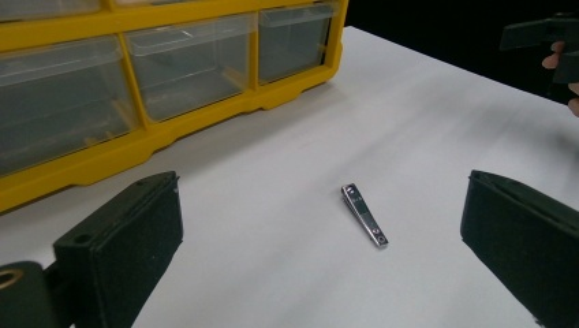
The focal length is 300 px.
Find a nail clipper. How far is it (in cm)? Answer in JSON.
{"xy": [365, 213], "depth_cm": 23.4}
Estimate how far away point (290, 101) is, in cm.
36.3
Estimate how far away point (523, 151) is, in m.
0.335
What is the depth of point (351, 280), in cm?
20.3
